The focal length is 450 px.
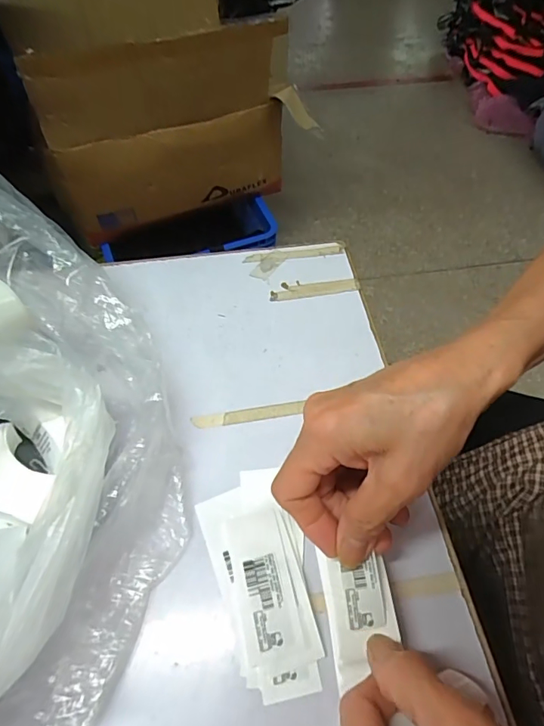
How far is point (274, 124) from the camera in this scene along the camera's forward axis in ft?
3.233

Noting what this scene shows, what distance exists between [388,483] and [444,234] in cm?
148.1

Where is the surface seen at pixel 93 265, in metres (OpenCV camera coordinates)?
(-0.132, -0.073, 0.329)

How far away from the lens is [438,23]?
6.984ft

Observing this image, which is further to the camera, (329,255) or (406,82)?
(406,82)

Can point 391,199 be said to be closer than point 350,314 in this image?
No

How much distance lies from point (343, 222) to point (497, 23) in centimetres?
124.0

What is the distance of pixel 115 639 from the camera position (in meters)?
0.242

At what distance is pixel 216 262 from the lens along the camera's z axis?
39.3 cm

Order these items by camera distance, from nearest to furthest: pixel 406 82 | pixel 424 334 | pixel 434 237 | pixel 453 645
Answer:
pixel 453 645 < pixel 424 334 < pixel 434 237 < pixel 406 82

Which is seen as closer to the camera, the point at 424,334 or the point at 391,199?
the point at 424,334

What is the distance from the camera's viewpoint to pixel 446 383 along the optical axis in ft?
0.695

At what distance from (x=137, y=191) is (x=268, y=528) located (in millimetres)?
876

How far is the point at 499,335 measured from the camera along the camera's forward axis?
22.9 centimetres

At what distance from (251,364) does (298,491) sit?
13.5cm

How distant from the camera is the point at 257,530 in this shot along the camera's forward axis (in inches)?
10.82

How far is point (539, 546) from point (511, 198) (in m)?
1.589

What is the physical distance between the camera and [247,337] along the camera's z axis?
35.3cm

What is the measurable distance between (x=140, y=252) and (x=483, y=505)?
3.171ft

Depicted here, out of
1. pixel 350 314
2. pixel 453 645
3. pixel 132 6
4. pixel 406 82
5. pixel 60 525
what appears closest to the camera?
pixel 60 525

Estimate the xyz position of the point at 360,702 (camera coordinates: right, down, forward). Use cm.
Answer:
(3.9, 14.6, 20.7)

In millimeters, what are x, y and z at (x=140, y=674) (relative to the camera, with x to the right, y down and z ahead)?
(-67, 157, 242)

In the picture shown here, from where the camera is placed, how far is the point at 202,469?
0.297 meters
